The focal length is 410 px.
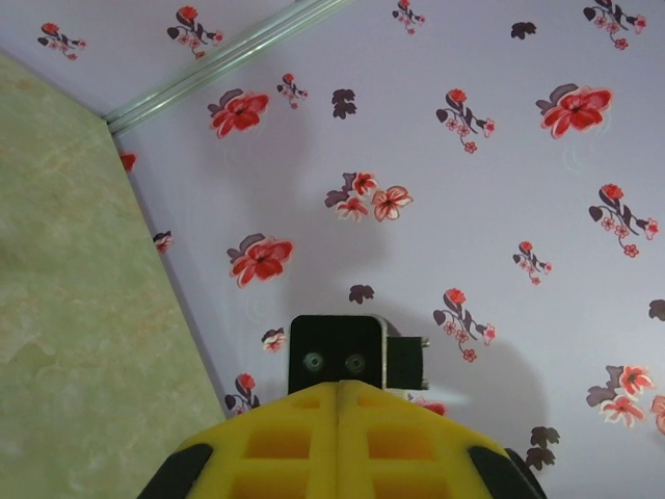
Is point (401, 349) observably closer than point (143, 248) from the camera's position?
Yes

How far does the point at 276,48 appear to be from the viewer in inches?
29.66

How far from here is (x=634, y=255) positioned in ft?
2.043

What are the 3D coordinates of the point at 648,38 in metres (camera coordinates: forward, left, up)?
(0.655, -0.512, 0.340)

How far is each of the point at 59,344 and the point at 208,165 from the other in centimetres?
43.3

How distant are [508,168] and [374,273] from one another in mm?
280

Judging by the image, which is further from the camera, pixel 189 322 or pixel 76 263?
pixel 189 322

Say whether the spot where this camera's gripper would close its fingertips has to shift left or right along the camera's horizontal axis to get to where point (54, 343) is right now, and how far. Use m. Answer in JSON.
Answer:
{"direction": "left", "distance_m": 0.266}

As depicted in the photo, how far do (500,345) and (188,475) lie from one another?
0.658 meters

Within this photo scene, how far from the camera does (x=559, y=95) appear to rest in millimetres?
669

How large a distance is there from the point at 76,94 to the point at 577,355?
2.962 feet

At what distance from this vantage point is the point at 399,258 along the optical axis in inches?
26.71

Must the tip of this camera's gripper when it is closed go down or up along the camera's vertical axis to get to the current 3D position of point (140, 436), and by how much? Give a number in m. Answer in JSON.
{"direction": "down", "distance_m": 0.168}

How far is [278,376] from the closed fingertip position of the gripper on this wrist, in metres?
0.619

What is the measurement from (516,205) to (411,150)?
19.4 centimetres

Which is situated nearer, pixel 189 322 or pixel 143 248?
pixel 143 248

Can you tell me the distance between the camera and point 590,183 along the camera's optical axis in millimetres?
646

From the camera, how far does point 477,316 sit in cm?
64.9

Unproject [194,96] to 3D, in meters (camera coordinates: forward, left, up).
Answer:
(0.766, 0.260, 0.289)

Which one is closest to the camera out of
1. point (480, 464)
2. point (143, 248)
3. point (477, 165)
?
point (480, 464)

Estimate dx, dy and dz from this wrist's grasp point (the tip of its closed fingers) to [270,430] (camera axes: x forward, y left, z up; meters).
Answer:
(-0.023, 0.012, -0.002)

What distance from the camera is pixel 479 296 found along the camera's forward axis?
653mm

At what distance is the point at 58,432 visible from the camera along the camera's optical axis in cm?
34.4

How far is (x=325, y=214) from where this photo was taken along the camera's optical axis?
0.704 m

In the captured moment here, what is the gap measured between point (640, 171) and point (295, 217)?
0.558 metres

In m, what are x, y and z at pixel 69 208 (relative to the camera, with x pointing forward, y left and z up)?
(0.507, 0.330, 0.051)

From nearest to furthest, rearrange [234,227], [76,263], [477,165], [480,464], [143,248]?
[480,464] < [76,263] < [143,248] < [477,165] < [234,227]
